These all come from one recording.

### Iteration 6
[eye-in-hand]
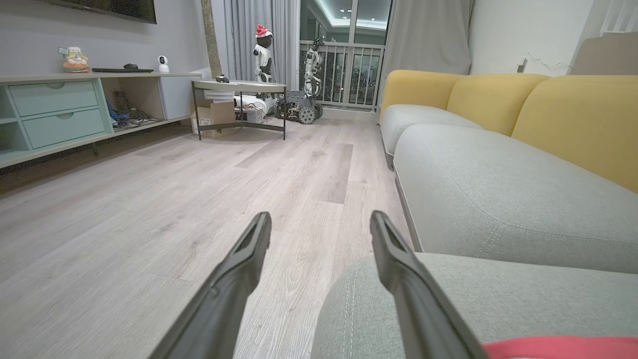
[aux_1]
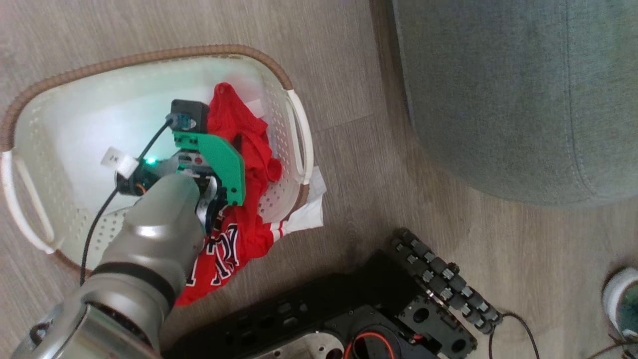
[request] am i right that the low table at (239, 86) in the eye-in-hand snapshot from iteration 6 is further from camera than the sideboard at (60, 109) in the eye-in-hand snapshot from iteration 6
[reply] yes
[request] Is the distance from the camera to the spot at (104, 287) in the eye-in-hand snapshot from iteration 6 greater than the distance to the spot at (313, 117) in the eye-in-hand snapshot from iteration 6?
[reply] no

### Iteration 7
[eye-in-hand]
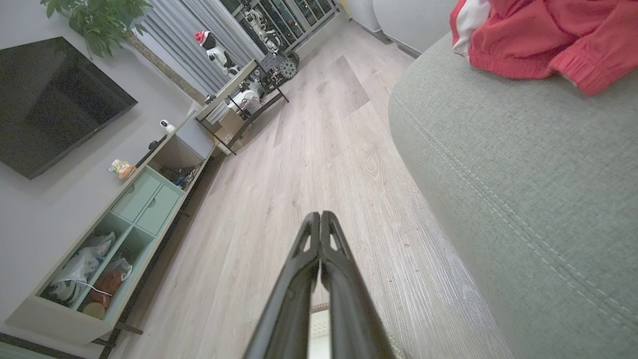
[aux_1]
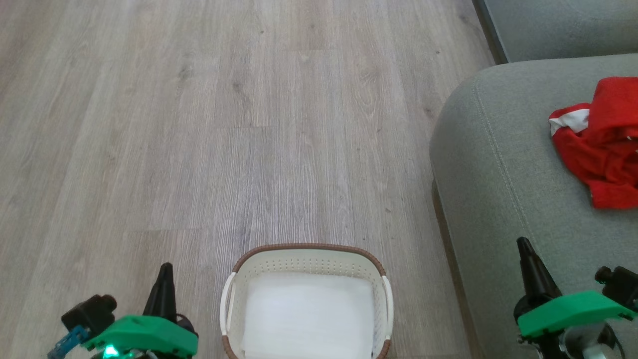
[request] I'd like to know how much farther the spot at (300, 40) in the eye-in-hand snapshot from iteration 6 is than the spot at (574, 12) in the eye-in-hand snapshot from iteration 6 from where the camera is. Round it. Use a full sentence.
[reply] The distance from the camera to the spot at (300, 40) in the eye-in-hand snapshot from iteration 6 exceeds that to the spot at (574, 12) in the eye-in-hand snapshot from iteration 6 by 2.1 m.
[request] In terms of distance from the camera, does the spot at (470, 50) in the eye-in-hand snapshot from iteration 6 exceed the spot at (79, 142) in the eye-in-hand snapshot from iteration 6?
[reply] yes
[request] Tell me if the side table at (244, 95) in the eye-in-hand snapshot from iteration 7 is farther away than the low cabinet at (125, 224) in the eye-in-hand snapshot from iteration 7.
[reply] yes
